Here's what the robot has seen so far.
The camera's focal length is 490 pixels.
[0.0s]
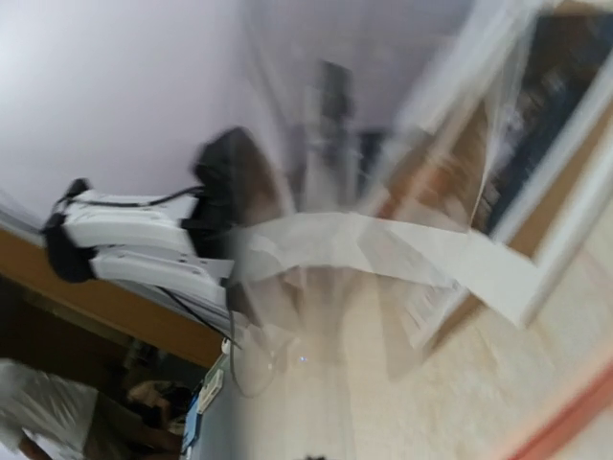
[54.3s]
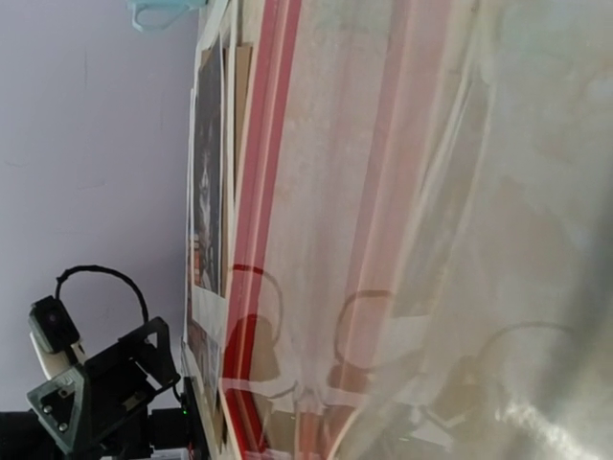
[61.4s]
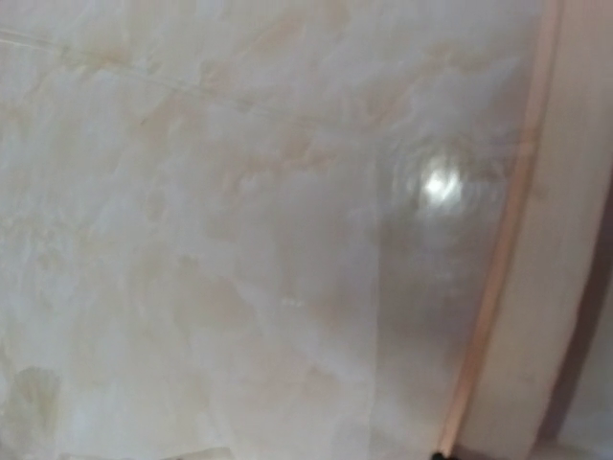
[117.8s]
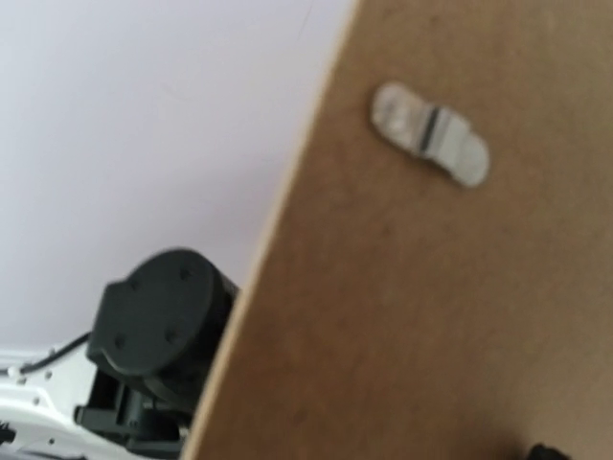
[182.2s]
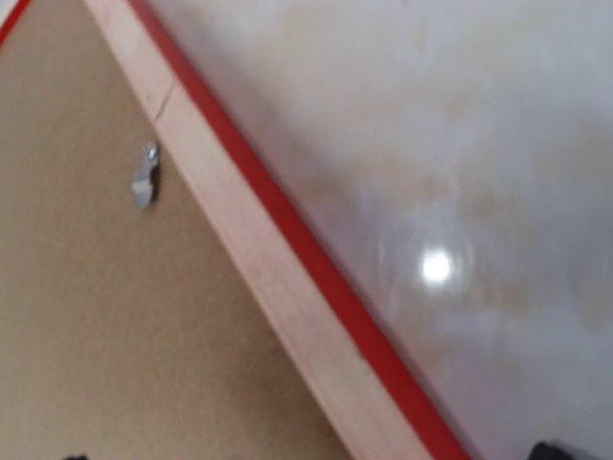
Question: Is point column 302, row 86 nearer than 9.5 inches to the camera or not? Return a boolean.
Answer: true

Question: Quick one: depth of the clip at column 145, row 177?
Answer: 6.3 inches

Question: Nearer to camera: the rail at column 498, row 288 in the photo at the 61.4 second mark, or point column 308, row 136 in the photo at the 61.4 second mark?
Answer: the rail at column 498, row 288 in the photo at the 61.4 second mark

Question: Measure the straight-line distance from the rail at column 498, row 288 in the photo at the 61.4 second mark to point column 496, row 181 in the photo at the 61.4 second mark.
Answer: 1.0 inches

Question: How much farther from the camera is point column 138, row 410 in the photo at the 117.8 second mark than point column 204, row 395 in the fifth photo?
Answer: 4.3 inches

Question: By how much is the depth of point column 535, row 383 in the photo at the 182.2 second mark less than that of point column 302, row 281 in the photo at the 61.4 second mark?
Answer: 1.4 inches

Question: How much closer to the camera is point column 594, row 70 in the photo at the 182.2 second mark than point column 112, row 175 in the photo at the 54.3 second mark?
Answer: 26.5 inches

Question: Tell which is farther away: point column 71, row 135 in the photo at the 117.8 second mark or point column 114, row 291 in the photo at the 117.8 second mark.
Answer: point column 71, row 135 in the photo at the 117.8 second mark

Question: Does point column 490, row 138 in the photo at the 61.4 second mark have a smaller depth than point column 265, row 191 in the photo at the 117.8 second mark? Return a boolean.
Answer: true

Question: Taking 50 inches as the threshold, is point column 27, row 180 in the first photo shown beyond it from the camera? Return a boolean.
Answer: false

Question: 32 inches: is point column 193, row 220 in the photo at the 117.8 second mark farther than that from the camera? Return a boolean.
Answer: false

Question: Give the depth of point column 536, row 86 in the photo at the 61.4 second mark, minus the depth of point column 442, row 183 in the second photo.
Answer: -1.7 inches

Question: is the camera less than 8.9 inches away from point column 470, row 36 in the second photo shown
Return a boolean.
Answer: true

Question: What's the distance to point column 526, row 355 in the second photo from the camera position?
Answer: 4.3 inches

